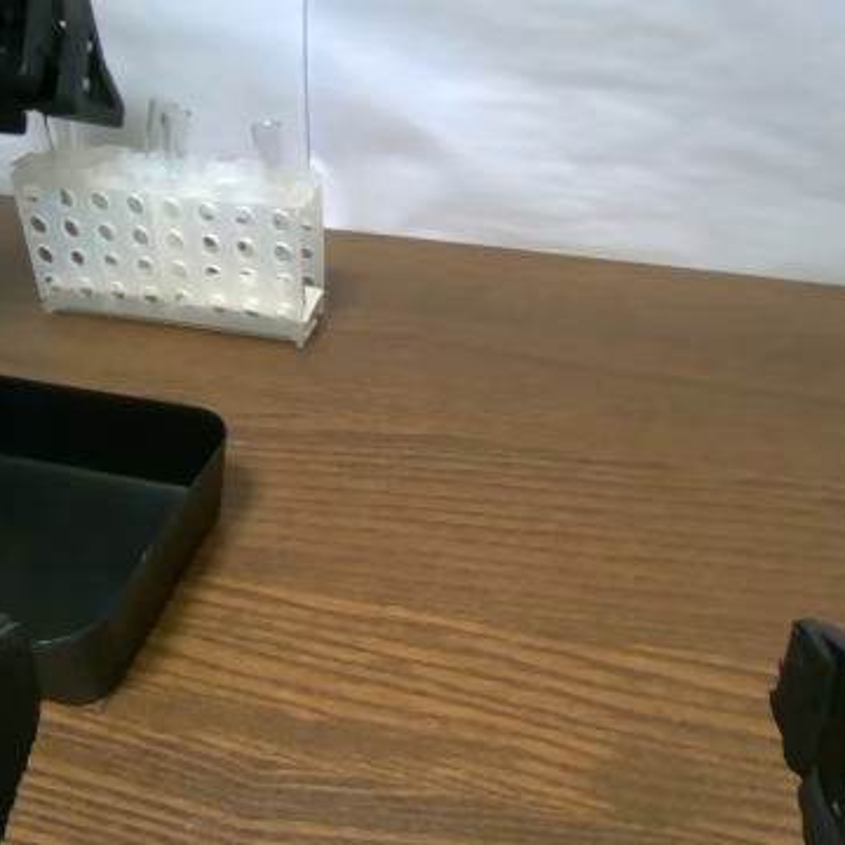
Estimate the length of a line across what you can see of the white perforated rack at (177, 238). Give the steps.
Physical size ≈ 17.4 cm
Opposite edges: (16, 195), (323, 235)
Size in pixels = √((323 - 16)² + (235 - 195)²) = 310 px
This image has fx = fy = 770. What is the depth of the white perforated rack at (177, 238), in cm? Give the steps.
Depth = focal length × physical size / size in pixels = 770 × 17.4 / 310 = 43.2 cm
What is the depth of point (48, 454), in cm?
36.5
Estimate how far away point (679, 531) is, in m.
0.351
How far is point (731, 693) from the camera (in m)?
0.281
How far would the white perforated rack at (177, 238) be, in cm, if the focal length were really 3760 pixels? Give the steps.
Depth = focal length × physical size / size in pixels = 3760 × 17.4 / 310 = 211.0 cm
